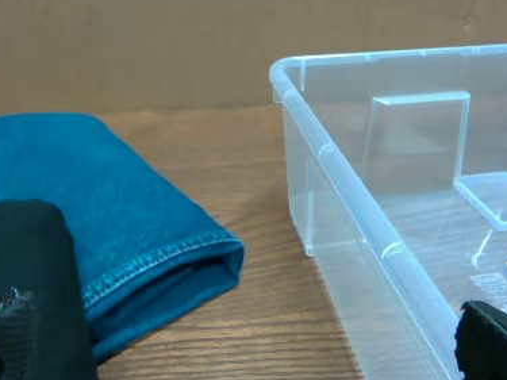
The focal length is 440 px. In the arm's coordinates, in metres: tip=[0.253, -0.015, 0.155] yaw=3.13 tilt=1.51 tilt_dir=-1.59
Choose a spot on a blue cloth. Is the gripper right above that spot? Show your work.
Blue cloth: at (157, 254)
Going straight down, the gripper lands: below the picture
Error right in the picture ≈ -0.057 m
Error up in the picture ≈ 0.148 m
Picture right, in the arm's axes = (cos(yaw), sin(yaw)) = (cos(3.13), sin(3.13)) = (-1.000, 0.012)
Picture up, in the arm's axes = (-sin(yaw), cos(yaw)) = (-0.012, -1.000)
Move = error right · picture right + error up · picture up = -0.057 · (-1.000, 0.012) + 0.148 · (-0.012, -1.000) = (0.055, -0.149) m
Target = tip + move = (0.253, -0.015) + (0.055, -0.149) = (0.308, -0.164) m
Length of the move = √(0.055² + (-0.149)²) = 0.159 m
Lined up (within 0.02 m)? 0.159 ≥ 0.02, so no
